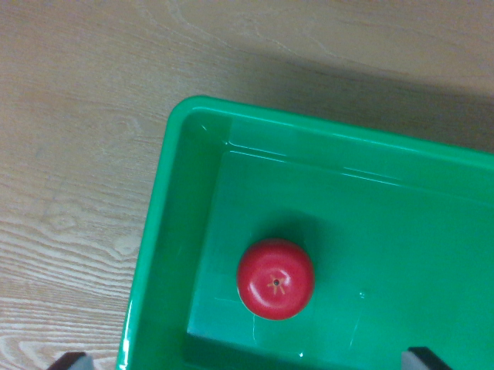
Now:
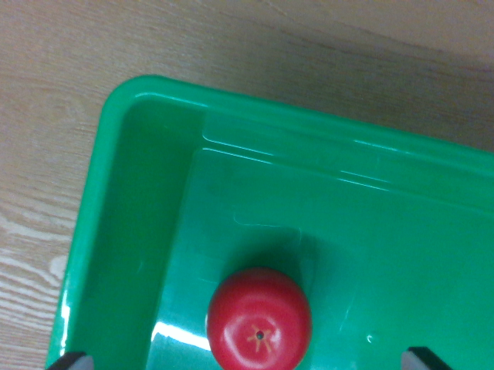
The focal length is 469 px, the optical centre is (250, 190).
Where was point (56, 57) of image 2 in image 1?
[119, 86]
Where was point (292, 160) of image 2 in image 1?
[297, 158]
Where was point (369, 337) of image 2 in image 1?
[360, 294]
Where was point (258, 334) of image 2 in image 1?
[275, 281]
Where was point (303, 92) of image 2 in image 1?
[304, 107]
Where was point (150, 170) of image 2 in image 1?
[195, 164]
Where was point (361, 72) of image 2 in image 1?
[347, 91]
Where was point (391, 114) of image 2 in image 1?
[371, 122]
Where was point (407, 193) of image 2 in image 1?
[386, 181]
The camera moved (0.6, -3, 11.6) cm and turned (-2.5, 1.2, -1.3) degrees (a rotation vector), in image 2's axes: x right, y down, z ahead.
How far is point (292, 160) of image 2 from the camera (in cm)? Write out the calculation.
In image 1: (297, 158)
Lens distortion: small
With the camera's turn undone = (297, 158) rotated by (2.5, -1.2, 1.3) degrees = (288, 138)
Disparity in y = 138 - 160 = -22 px
Pixels from centre = 138 - 190 = -52 px
Depth = (focal length * move down - pixels from centre * move ahead) / disparity = (469 * (-3) - (-52) * 11.6) / (-22) = (-1407 - (-603.2)) / (-22) = -803.8 / (-22) = 36.5 cm
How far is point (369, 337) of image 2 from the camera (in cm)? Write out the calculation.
In image 1: (360, 294)
Lens distortion: small
With the camera's turn undone = (360, 294) rotated by (2.5, -1.2, 1.3) degrees = (347, 275)
Disparity in y = 275 - 337 = -62 px
Pixels from centre = 275 - 190 = 85 px
Depth = (focal length * move down - pixels from centre * move ahead) / disparity = (469 * (-3) - 85 * 11.6) / (-62) = (-1407 - 986) / (-62) = -2393 / (-62) = 38.6 cm
